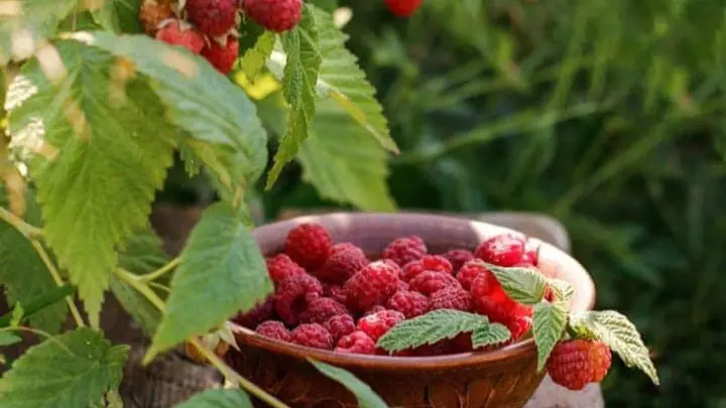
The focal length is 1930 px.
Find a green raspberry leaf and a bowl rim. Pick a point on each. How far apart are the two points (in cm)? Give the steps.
Green raspberry leaf: pixel (91, 157), depth ≈ 60.4 cm
Bowl rim: pixel (415, 363), depth ≈ 64.0 cm
Offset across the image ≈ 12.3 cm
Depth offset = 64.0 - 60.4 = 3.6 cm
Distance = √(offset across the image² + depth offset²) = √(12.3² + 3.6²) = 12.8 cm
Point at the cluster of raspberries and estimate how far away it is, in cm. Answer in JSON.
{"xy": [381, 290], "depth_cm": 69.2}
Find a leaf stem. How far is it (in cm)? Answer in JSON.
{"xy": [57, 281], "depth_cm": 68.1}
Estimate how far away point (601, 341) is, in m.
0.658
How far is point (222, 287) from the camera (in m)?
0.567
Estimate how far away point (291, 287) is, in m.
0.696
